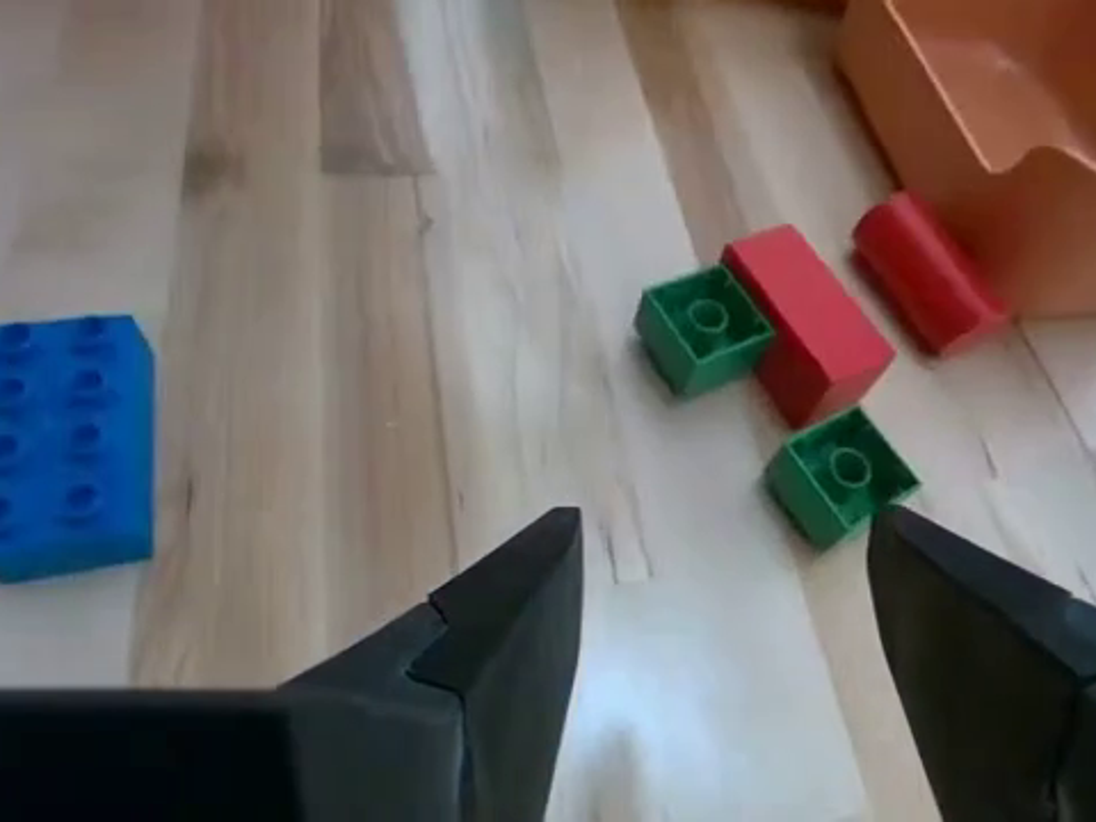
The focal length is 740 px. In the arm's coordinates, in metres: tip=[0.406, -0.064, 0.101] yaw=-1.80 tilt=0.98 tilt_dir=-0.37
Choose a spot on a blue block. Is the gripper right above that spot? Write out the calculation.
Blue block: at (60, 476)
Spot straight below the gripper: (612, 705)
Offset right in the image ≈ -0.137 m
Offset up in the image ≈ 0.039 m
Image right, in the arm's axes = (cos(yaw), sin(yaw)) = (cos(-1.80), sin(-1.80)) = (-0.227, -0.974)
Image up, in the arm's axes = (-sin(yaw), cos(yaw)) = (0.974, -0.227)
Move = offset right × image right + offset up × image up = -0.137 × (-0.227, -0.974) + 0.039 × (0.974, -0.227) = (0.069, 0.125) m
Target = tip + move = (0.406, -0.064) + (0.069, 0.125) = (0.475, 0.061) m
Distance to move = √(0.069² + 0.125²) = 0.143 m
Lined up (within 0.02 m)? 0.143 ≥ 0.02, so no
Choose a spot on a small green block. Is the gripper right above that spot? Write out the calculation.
Small green block: at (704, 329)
Spot straight below the gripper: (612, 705)
Offset right in the image ≈ 0.022 m
Offset up in the image ≈ 0.110 m
Image right, in the arm's axes = (cos(yaw), sin(yaw)) = (cos(-1.80), sin(-1.80)) = (-0.227, -0.974)
Image up, in the arm's axes = (-sin(yaw), cos(yaw)) = (0.974, -0.227)
Move = offset right × image right + offset up × image up = 0.022 × (-0.227, -0.974) + 0.110 × (0.974, -0.227) = (0.102, -0.046) m
Target = tip + move = (0.406, -0.064) + (0.102, -0.046) = (0.508, -0.110) m
Distance to move = √(0.102² + (-0.046)²) = 0.112 m
Lined up (within 0.02 m)? 0.112 ≥ 0.02, so no
